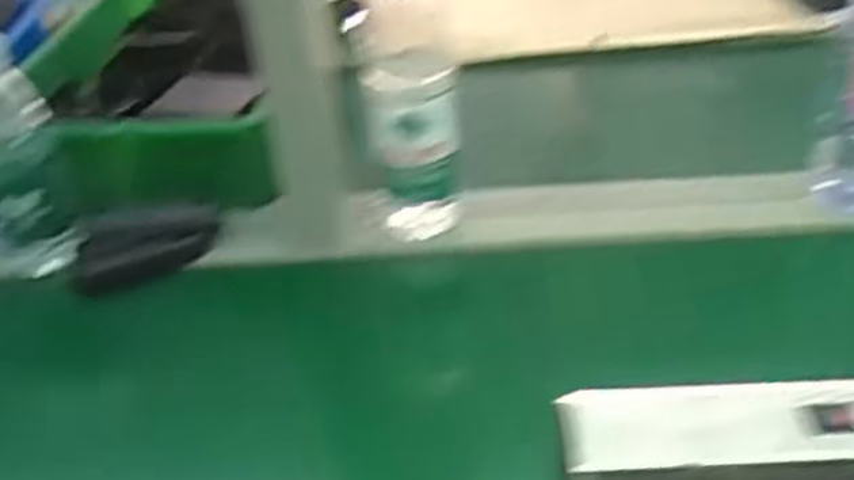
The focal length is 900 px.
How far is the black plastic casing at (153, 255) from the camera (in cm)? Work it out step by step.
Edge pixels: (70, 268), (219, 227)
Real span ≈ 12.5 cm
Span in the image = √((219 − 70)² + (268 − 227)²) = 155 px
Depth = focal length × real span / span in the image = 900 × 12.5 / 155 = 72.6 cm
